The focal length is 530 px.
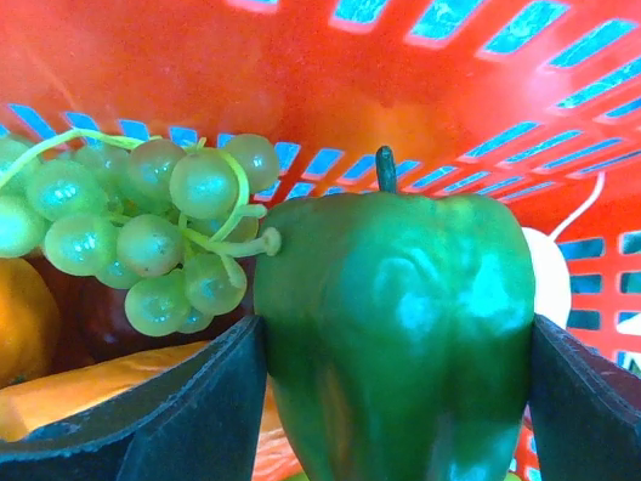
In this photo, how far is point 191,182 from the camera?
0.148m

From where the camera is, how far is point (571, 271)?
8.29 inches

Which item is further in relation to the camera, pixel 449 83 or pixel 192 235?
pixel 192 235

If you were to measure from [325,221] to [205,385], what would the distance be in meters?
0.049

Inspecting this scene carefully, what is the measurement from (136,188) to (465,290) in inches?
4.00

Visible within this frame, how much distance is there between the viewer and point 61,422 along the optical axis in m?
0.078

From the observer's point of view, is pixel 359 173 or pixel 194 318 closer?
pixel 194 318

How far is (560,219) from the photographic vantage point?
0.208m

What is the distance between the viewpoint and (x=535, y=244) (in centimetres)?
18.5

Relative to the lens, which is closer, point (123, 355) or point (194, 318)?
point (194, 318)

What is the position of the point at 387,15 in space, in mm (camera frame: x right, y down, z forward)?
(13, -42, 98)

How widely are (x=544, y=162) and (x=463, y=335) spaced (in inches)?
3.50

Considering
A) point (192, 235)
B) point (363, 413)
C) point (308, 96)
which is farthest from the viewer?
point (192, 235)

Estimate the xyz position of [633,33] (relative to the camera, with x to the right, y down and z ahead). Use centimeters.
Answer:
(5.9, -4.0, 9.3)

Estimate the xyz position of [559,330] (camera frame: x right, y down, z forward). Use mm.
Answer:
(55, 21, 114)

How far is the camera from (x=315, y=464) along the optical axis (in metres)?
0.041

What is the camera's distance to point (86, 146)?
0.180 metres

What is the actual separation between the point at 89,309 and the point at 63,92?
0.097 metres

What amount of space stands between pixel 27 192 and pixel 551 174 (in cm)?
17.1

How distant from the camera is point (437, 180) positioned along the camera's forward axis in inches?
8.08

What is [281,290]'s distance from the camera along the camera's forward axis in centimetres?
13.4

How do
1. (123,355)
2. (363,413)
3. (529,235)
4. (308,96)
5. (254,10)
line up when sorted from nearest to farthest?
(363,413), (254,10), (308,96), (529,235), (123,355)
